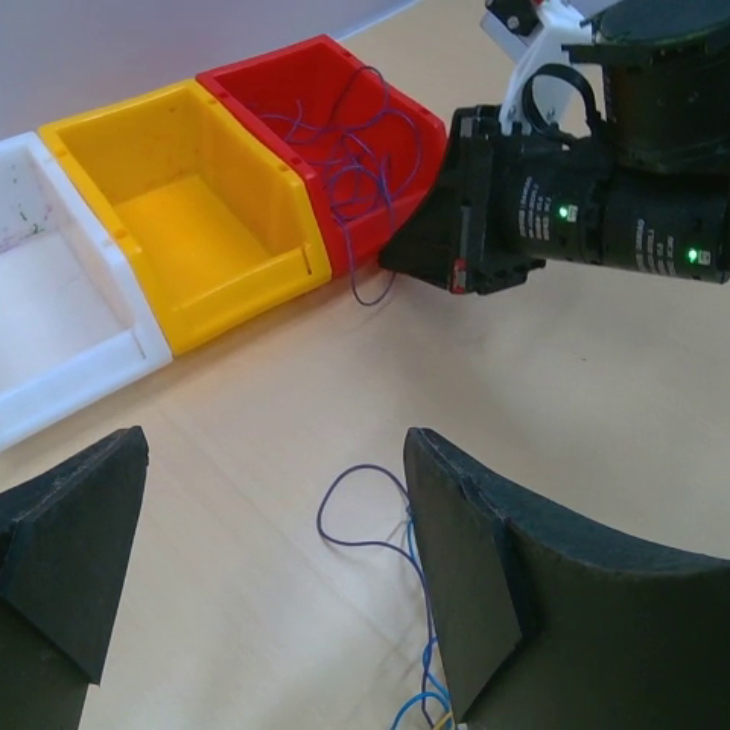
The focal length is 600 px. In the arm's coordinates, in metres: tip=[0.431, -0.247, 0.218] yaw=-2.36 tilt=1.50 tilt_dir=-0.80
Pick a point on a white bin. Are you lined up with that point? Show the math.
White bin: pixel (25, 320)
Spot straight below the gripper: (274, 621)
Offset right in the picture ≈ -0.172 m
Offset up in the picture ≈ 0.190 m
Picture right, in the arm's axes = (cos(yaw), sin(yaw)) = (cos(-2.36), sin(-2.36)) = (-0.710, -0.704)
Picture up, in the arm's axes = (-sin(yaw), cos(yaw)) = (0.704, -0.710)
Move = offset right * picture right + offset up * picture up = -0.172 * (-0.710, -0.704) + 0.190 * (0.704, -0.710) = (0.256, -0.014) m
Target = tip + move = (0.431, -0.247) + (0.256, -0.014) = (0.687, -0.261) m
Length of the move = sqrt(0.256^2 + (-0.014)^2) = 0.256 m
Lined up (within 0.02 m)? 0.256 >= 0.02, so no
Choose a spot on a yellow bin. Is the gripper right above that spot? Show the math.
Yellow bin: pixel (210, 219)
Spot straight below the gripper: (274, 621)
Offset right in the picture ≈ -0.053 m
Offset up in the picture ≈ 0.290 m
Picture right, in the arm's axes = (cos(yaw), sin(yaw)) = (cos(-2.36), sin(-2.36)) = (-0.710, -0.704)
Picture up, in the arm's axes = (-sin(yaw), cos(yaw)) = (0.704, -0.710)
Move = offset right * picture right + offset up * picture up = -0.053 * (-0.710, -0.704) + 0.290 * (0.704, -0.710) = (0.242, -0.169) m
Target = tip + move = (0.431, -0.247) + (0.242, -0.169) = (0.673, -0.416) m
Length of the move = sqrt(0.242^2 + (-0.169)^2) = 0.295 m
Lined up (within 0.02 m)? 0.295 >= 0.02, so no
